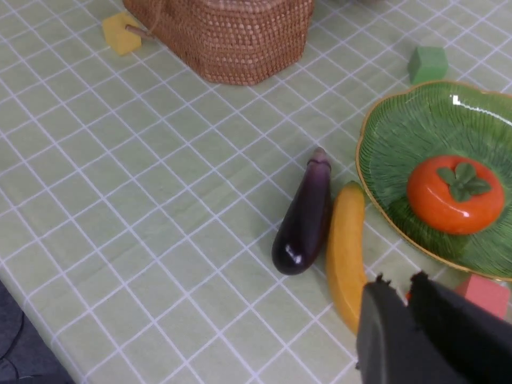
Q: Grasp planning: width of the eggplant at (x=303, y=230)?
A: 4.3 centimetres
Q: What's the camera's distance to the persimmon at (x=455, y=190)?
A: 47.0 centimetres
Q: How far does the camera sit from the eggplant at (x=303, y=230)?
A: 46.9 centimetres
